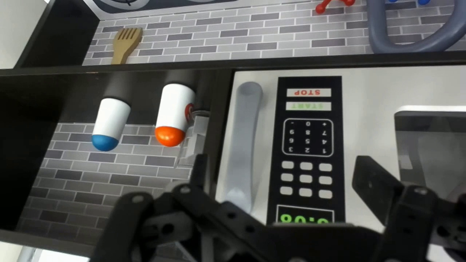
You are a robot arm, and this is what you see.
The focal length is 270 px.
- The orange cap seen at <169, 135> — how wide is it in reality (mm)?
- 19 millimetres
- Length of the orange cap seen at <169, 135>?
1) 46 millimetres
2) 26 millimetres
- 2
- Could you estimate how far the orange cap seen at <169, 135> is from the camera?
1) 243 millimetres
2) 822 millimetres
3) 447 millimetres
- 1
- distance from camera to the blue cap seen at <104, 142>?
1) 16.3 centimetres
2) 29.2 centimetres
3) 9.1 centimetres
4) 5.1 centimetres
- 2
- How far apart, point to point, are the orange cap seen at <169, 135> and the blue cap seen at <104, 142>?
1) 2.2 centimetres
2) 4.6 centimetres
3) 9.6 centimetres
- 3
